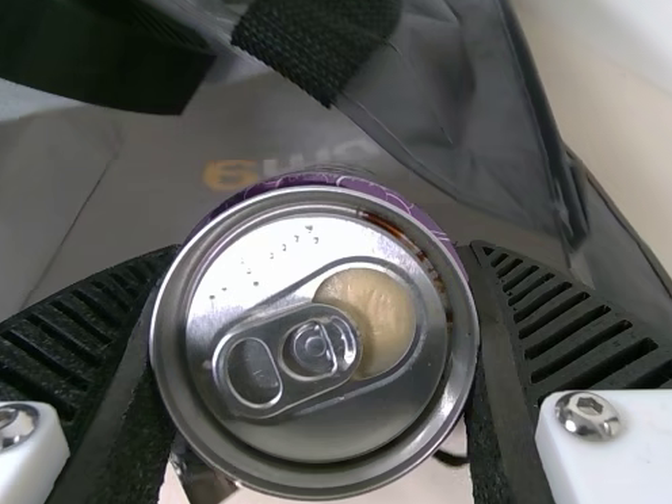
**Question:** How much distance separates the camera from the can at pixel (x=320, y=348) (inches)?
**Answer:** Looks like 3.6in.

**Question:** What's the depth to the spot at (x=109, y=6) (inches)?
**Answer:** 5.3in, roughly.

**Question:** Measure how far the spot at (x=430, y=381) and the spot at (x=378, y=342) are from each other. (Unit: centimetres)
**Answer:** Around 1.1cm.

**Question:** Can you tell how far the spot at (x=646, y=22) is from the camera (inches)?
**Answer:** Maybe 14.1in.

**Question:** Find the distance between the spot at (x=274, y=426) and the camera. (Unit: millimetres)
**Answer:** 93mm from the camera.

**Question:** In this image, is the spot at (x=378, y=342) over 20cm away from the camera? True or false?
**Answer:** false

